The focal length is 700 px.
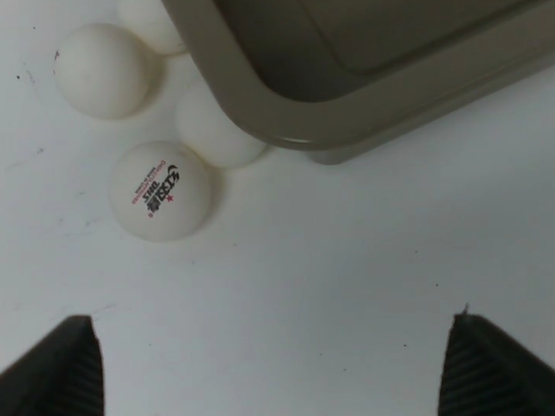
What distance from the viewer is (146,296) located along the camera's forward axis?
0.923 ft

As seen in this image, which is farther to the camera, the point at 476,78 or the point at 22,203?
the point at 22,203

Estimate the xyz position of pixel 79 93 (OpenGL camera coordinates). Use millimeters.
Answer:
(-83, 48, -292)

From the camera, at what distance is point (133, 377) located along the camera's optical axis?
26.8cm

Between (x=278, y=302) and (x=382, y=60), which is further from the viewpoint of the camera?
(x=382, y=60)

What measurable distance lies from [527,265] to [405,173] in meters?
0.06

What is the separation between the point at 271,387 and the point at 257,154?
0.307 ft

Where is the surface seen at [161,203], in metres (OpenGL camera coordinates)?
(-0.043, 0.002, -0.259)

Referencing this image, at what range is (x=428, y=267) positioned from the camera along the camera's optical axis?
28.0 cm

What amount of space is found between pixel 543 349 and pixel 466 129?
0.10 metres

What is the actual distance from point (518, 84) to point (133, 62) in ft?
0.55

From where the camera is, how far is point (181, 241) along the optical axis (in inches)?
11.42

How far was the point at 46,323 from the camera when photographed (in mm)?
279

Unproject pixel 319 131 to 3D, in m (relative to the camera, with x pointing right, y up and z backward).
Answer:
(0.012, 0.022, -0.204)

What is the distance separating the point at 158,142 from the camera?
27.2 centimetres

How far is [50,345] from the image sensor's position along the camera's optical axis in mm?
102

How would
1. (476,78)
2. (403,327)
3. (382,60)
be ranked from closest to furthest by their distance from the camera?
(476,78)
(403,327)
(382,60)

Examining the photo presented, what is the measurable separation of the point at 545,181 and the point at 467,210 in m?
0.04

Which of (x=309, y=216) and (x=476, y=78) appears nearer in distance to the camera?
(x=476, y=78)

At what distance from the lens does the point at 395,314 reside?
0.894 ft

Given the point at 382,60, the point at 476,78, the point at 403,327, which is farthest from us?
the point at 382,60

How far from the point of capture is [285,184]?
29.8cm

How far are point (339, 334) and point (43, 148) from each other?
0.508 ft
